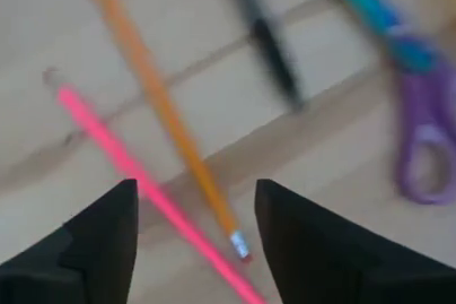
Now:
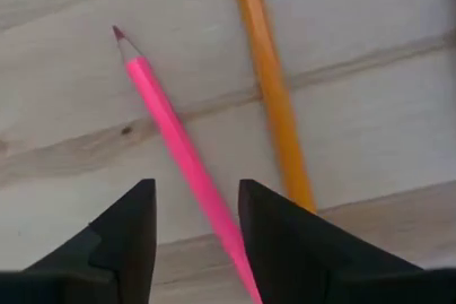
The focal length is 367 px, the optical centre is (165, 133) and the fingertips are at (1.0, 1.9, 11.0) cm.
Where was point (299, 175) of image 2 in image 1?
[184, 140]
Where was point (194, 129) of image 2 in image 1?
[112, 128]
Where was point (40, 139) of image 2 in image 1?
[5, 160]
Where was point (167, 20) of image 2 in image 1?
[79, 60]
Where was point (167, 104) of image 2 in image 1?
[92, 114]
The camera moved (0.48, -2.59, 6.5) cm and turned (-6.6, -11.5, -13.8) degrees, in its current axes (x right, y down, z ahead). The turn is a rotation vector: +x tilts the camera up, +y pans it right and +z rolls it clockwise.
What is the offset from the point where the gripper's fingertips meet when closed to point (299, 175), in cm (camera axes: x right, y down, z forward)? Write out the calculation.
Match in image 1: (184, 140)
Lens distortion: small
With the camera's turn undone = (184, 140) rotated by (6.6, 11.5, 13.8) degrees = (262, 111)
Disparity in y = 111 - 175 = -64 px
Pixels from centre = 111 - 133 = -22 px
Depth = (focal length · move down - pixels from centre · move ahead) / disparity = (367 · (-2.59) - (-22) · 6.5) / (-64) = (-950.53 - (-143)) / (-64) = -807.53 / (-64) = 12.6 cm
Right of the camera = (x - centre x) · depth / focal length = (299 - 165) · 12.6 / 367 = 4.6 cm
Down from the camera = (y - centre y) · depth / focal length = (175 - 133) · 12.6 / 367 = 1.4 cm
From the fingertips = (right, down, depth) - fingertips = (4.6, 1.4, 12.6) - (1.0, 1.9, 11.0) = (3.6, -0.5, 1.6) cm
If I closed now, would that point be between the fingertips? no
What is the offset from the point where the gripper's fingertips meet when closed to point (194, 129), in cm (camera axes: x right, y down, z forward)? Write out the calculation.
Match in image 1: (112, 128)
Lens distortion: small
With the camera's turn undone = (112, 128) rotated by (6.6, 11.5, 13.8) degrees = (193, 82)
Disparity in y = 82 - 129 = -47 px
Pixels from centre = 82 - 133 = -51 px
Depth = (focal length · move down - pixels from centre · move ahead) / disparity = (367 · (-2.59) - (-51) · 6.5) / (-47) = (-950.53 - (-331.5)) / (-47) = -619.03 / (-47) = 13.2 cm
Right of the camera = (x - centre x) · depth / focal length = (194 - 165) · 13.2 / 367 = 1.0 cm
Down from the camera = (y - centre y) · depth / focal length = (129 - 133) · 13.2 / 367 = -0.1 cm
From the fingertips = (right, down, depth) - fingertips = (1.0, -0.1, 13.2) - (1.0, 1.9, 11.0) = (0.0, -2.0, 2.2) cm
If I closed now, would that point be between the fingertips? no
